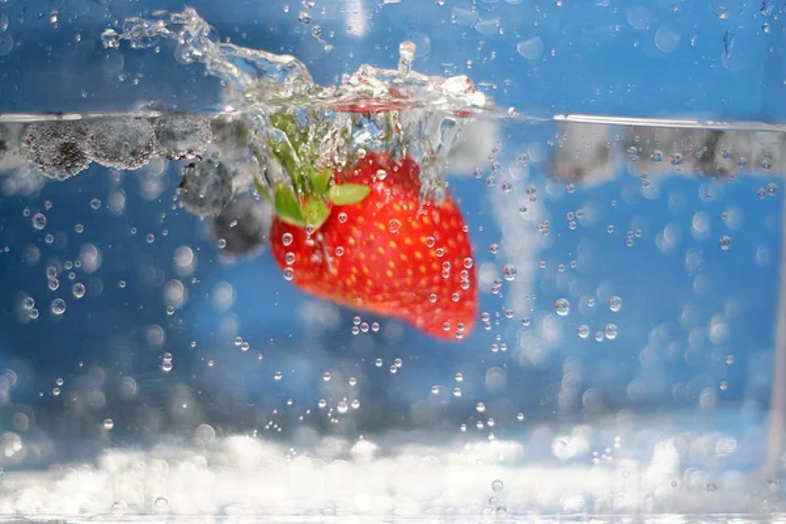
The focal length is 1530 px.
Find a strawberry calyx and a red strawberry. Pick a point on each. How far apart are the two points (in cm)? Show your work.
Strawberry calyx: pixel (304, 177), depth ≈ 27.9 cm
Red strawberry: pixel (387, 250), depth ≈ 27.9 cm
Gap in the image plane ≈ 2.0 cm
Depth gap = 27.9 - 27.9 = 0.0 cm
Total distance = √(gap in the image plane² + depth gap²) = √(2.0² + 0.0²) = 2.0 cm
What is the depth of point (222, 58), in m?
0.27
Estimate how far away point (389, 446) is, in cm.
28.0
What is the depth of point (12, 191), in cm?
27.8
